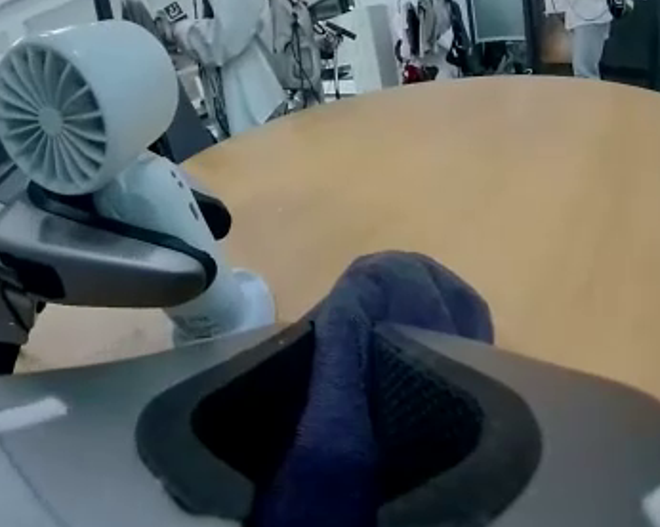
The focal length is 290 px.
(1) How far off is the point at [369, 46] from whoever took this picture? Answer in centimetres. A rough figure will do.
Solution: 339 cm
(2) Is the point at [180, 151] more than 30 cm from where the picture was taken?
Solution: Yep
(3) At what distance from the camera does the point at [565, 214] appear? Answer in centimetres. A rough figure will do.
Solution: 17 cm
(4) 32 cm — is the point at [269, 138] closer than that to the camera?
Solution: Nope
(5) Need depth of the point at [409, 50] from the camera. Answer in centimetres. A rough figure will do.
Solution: 324 cm
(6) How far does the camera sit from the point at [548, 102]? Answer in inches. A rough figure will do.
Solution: 13 in
